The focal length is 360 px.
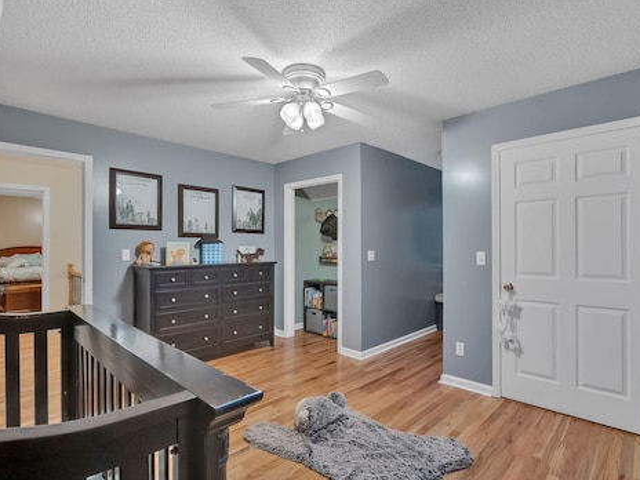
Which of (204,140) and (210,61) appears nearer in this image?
(210,61)

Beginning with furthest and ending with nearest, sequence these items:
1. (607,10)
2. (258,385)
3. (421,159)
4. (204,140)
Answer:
1. (421,159)
2. (204,140)
3. (258,385)
4. (607,10)

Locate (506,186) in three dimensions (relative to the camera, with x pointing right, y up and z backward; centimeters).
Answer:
(143, 40, -271)

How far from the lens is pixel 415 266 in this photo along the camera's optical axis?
4.58m

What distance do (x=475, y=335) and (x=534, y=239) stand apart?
897 millimetres

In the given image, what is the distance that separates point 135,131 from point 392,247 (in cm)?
295

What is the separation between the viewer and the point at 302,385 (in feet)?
9.78

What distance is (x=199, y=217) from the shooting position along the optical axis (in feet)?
13.2

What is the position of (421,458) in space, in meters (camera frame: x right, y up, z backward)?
(0.54, -1.16, -1.88)

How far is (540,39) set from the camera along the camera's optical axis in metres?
1.89

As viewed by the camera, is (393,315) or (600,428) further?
(393,315)

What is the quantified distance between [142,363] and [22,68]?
2307mm

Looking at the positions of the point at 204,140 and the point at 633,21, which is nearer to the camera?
the point at 633,21

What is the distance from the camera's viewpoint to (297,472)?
6.00 ft

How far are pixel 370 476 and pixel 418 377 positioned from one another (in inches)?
62.3

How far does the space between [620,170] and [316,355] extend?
3021mm

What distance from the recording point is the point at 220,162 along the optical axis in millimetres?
4217

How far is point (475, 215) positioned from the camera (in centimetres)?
290

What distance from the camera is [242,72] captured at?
2250 millimetres

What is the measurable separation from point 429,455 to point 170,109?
3004 millimetres

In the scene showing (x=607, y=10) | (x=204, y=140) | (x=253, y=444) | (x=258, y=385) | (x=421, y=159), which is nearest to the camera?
(x=607, y=10)

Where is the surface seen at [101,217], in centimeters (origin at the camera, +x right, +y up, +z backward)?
(-200, 21, -332)

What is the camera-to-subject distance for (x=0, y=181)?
15.2 ft
